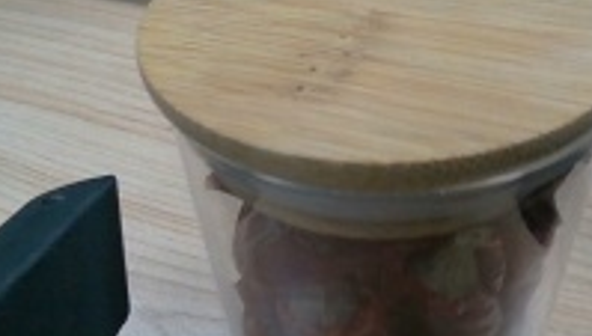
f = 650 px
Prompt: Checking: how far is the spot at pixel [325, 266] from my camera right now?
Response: It's about 74 millimeters away.

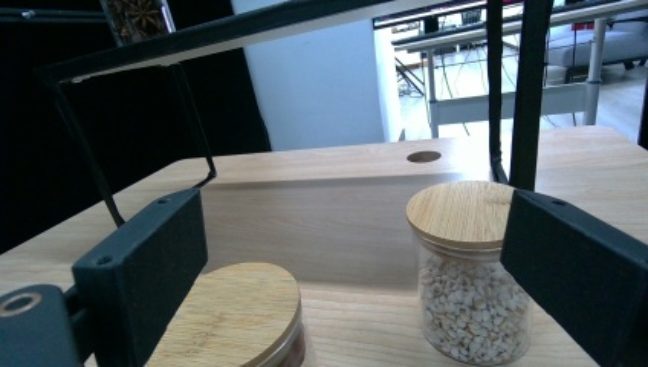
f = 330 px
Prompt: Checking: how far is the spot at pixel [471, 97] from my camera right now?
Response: It's about 1827 millimeters away.

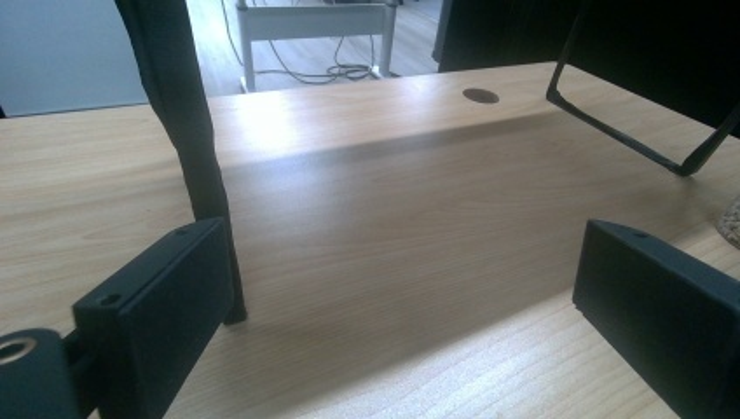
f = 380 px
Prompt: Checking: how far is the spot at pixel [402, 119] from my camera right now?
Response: It's about 382 millimeters away.

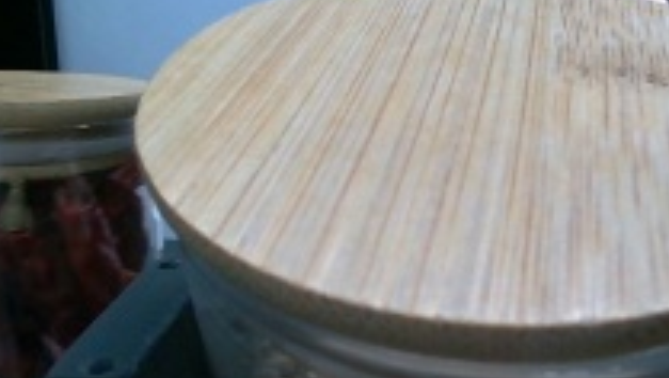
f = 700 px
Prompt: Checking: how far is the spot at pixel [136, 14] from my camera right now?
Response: It's about 1861 millimeters away.

